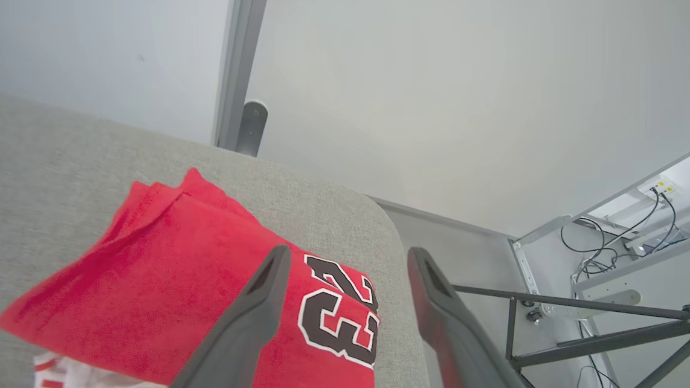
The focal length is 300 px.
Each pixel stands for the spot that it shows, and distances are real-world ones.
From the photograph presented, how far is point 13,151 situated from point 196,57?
247 millimetres

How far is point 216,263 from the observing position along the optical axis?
195 millimetres

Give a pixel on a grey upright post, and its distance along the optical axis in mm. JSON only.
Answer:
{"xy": [240, 64], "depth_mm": 428}

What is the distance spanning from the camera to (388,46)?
49.0 centimetres

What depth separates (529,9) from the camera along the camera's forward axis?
47.4 centimetres

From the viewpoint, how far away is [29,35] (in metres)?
0.373

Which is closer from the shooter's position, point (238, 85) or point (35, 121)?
point (35, 121)

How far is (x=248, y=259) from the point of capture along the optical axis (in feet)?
0.681

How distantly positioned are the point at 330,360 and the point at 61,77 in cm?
52.4

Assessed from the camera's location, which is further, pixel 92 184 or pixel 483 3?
pixel 483 3

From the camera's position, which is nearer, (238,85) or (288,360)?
(288,360)

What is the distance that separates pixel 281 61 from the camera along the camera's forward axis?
1.612 feet

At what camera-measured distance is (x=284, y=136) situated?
60.4 cm

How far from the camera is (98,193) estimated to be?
0.768 ft

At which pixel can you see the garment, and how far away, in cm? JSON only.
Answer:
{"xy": [188, 275], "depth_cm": 18.2}

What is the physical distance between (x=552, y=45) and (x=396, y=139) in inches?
12.06

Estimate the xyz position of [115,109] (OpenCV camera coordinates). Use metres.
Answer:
(-0.351, -0.130, 0.460)

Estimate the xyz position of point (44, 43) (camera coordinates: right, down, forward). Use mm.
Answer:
(-387, -195, 383)

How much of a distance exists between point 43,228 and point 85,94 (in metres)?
0.338
